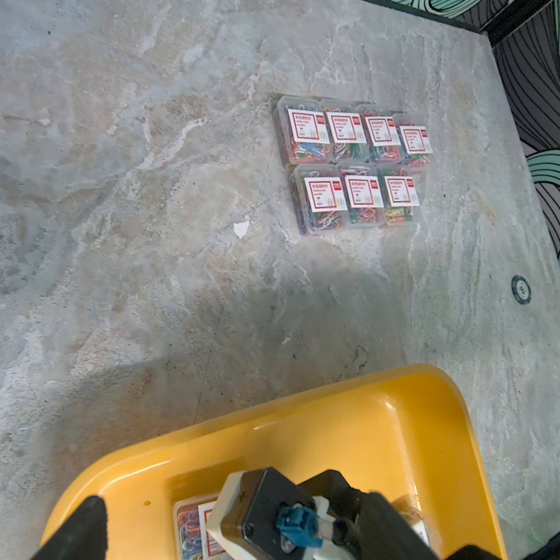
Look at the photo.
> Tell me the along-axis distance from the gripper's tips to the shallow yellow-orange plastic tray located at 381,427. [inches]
8.3
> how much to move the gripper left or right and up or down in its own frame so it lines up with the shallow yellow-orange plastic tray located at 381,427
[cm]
right 15.0; down 18.4
